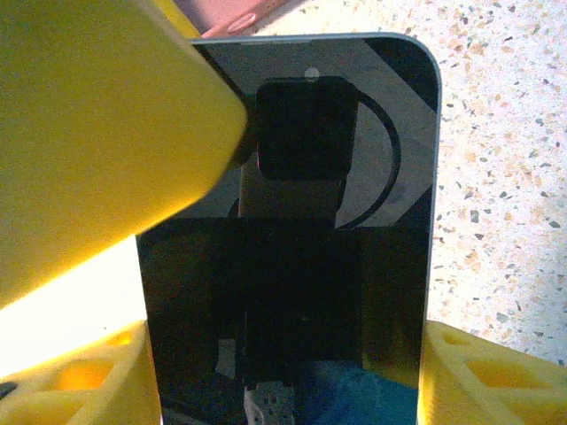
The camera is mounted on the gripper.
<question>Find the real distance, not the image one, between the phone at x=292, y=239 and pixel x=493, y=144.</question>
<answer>about 9.2 centimeters</answer>
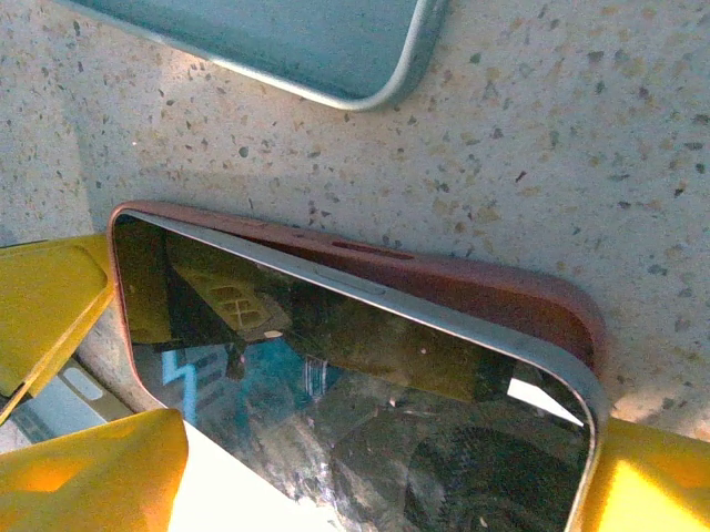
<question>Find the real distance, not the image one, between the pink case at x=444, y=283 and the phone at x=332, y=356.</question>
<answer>about 3.0 centimeters</answer>
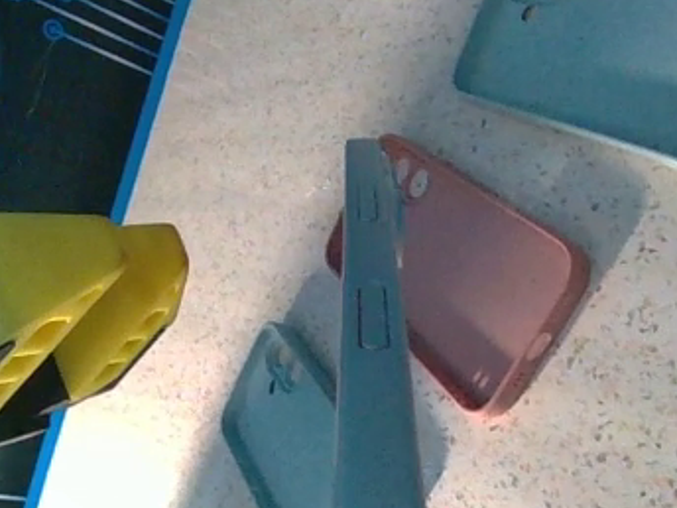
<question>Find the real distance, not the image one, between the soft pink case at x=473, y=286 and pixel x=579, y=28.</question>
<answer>about 11.0 centimeters</answer>
